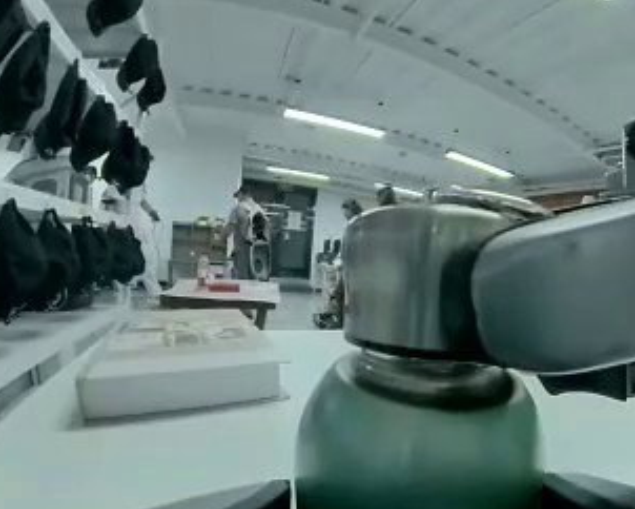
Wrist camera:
Operator: Depth to pixel <459, 173>, please.
Robot: Roughly 469.4 cm
Operator: Need the farther of pixel <341, 110> and pixel <406, 345> from the camera.
Robot: Pixel <341, 110>
Operator: Could you work out the distance between pixel <423, 343> and pixel <141, 364>?
Robot: Roughly 25.7 cm
Operator: Find the distance between pixel <551, 62> and the camera.
Robot: Roughly 219.1 cm
Operator: Which is at a greater distance from the camera, pixel <141, 364> or pixel <423, 343>?
Robot: Pixel <141, 364>
Operator: What depth would a depth sensor at the camera report for pixel <446, 377>?
Robot: Roughly 7.0 cm
Operator: Work out how far pixel <446, 377> is from pixel <341, 110>.
Robot: Roughly 458.6 cm
